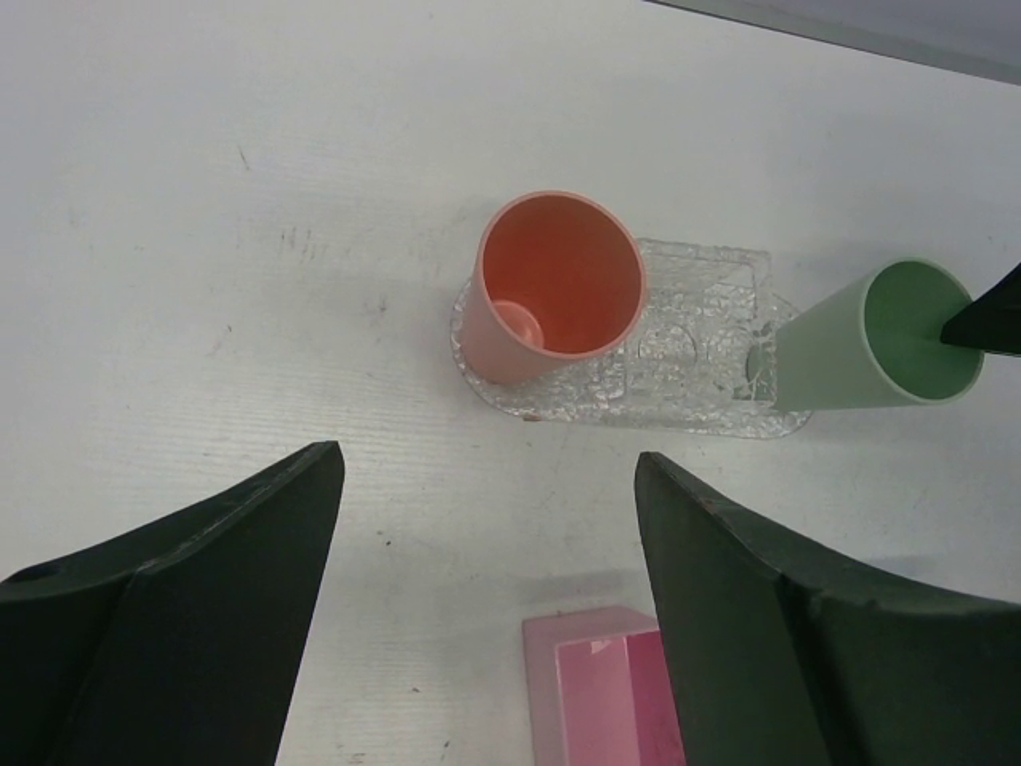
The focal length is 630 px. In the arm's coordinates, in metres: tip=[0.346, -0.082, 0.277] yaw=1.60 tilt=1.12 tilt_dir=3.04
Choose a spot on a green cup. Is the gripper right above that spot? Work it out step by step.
Green cup: at (863, 350)
Spot straight below the gripper: (396, 504)
Offset right in the picture ≈ 0.244 m
Offset up in the picture ≈ 0.084 m
Picture right, in the arm's axes = (cos(yaw), sin(yaw)) = (cos(1.60), sin(1.60)) = (-0.029, 1.000)
Picture up, in the arm's axes = (-sin(yaw), cos(yaw)) = (-1.000, -0.029)
Move = offset right × picture right + offset up × picture up = 0.244 × (-0.029, 1.000) + 0.084 × (-1.000, -0.029) = (-0.091, 0.242) m
Goal = tip + move = (0.346, -0.082) + (-0.091, 0.242) = (0.255, 0.160) m
Distance to move = √((-0.091)² + 0.242²) = 0.259 m
Lined up (within 0.02 m)? 0.259 ≥ 0.02, so no
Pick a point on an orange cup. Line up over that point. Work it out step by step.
Orange cup: at (559, 283)
Spot straight below the gripper: (396, 504)
Offset right in the picture ≈ 0.089 m
Offset up in the picture ≈ 0.134 m
Picture right, in the arm's axes = (cos(yaw), sin(yaw)) = (cos(1.60), sin(1.60)) = (-0.029, 1.000)
Picture up, in the arm's axes = (-sin(yaw), cos(yaw)) = (-1.000, -0.029)
Move = offset right × picture right + offset up × picture up = 0.089 × (-0.029, 1.000) + 0.134 × (-1.000, -0.029) = (-0.137, 0.085) m
Goal = tip + move = (0.346, -0.082) + (-0.137, 0.085) = (0.209, 0.003) m
Distance to move = √((-0.137)² + 0.085²) = 0.161 m
Lined up already (within 0.02 m)? 0.161 ≥ 0.02, so no
